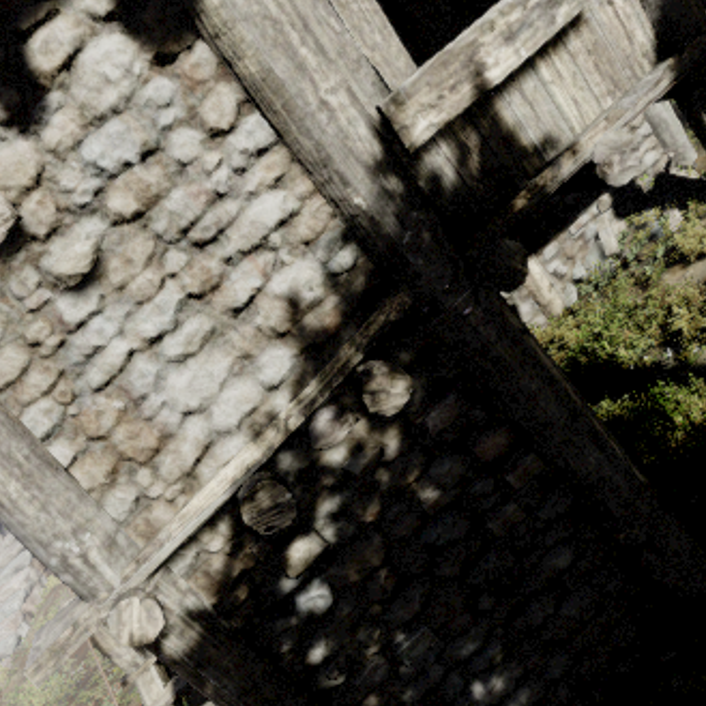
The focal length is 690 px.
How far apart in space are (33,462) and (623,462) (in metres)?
3.70

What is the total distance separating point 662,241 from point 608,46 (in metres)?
5.07

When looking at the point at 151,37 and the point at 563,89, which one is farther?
the point at 563,89

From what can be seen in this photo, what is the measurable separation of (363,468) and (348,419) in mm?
318

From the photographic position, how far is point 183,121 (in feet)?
13.0

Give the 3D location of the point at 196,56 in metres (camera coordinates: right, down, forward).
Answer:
(-0.83, -1.51, 3.93)

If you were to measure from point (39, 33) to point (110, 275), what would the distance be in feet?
3.92

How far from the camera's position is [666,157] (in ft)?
32.6

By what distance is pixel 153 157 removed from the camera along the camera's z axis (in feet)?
12.9

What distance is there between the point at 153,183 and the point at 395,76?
4.96 feet

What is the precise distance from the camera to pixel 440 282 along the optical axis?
4162 millimetres

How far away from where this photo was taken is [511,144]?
4.47m

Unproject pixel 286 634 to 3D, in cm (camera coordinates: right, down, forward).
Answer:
(-44, 184, 424)

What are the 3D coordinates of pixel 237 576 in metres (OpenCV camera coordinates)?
(-0.73, 1.41, 4.14)

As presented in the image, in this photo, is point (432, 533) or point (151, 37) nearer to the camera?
point (151, 37)

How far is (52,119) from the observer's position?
150 inches

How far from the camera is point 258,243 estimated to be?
13.4 ft

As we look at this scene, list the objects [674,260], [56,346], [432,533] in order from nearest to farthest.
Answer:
[56,346], [432,533], [674,260]

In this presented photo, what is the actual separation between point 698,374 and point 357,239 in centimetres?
438

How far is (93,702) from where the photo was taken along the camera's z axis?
1240 centimetres

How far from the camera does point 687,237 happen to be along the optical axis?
8323 mm

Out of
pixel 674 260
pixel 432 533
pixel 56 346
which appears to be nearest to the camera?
pixel 56 346

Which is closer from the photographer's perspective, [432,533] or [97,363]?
[97,363]
